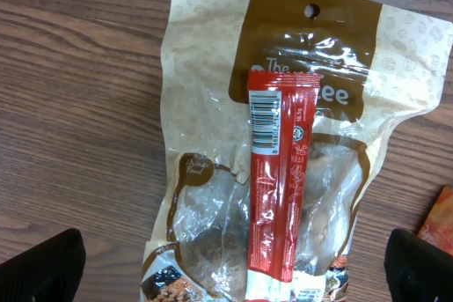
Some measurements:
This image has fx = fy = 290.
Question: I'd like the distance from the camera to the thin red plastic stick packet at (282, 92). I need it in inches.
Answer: 5.4 inches

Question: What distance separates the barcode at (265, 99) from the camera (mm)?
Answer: 138 millimeters

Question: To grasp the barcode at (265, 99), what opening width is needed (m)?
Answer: 0.014 meters

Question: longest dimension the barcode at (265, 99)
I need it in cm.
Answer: 3.2 centimeters

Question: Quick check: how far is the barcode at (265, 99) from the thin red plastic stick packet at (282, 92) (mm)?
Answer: 9 millimeters

